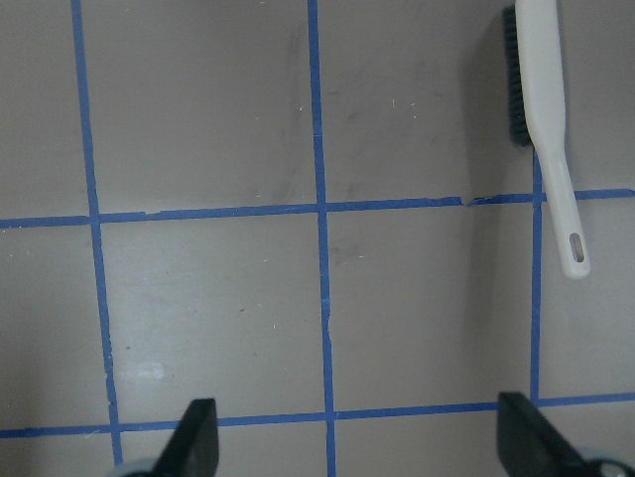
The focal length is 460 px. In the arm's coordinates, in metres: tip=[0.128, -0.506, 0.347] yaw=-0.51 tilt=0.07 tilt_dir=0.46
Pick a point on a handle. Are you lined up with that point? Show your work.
Handle: pixel (557, 179)
Where the gripper would land: (321, 276)
Offset right in the picture ≈ 0.225 m
Offset up in the picture ≈ 0.098 m
Picture right, in the arm's axes = (cos(yaw), sin(yaw)) = (cos(-0.51), sin(-0.51)) = (0.873, -0.488)
Picture up, in the arm's axes = (-sin(yaw), cos(yaw)) = (0.488, 0.873)
Move = offset right * picture right + offset up * picture up = 0.225 * (0.873, -0.488) + 0.098 * (0.488, 0.873) = (0.244, -0.024) m
Target = tip + move = (0.128, -0.506) + (0.244, -0.024) = (0.372, -0.530) m
Length of the move = sqrt(0.244^2 + (-0.024)^2) = 0.245 m
Lined up (within 0.02 m)? 0.245 >= 0.02, so no
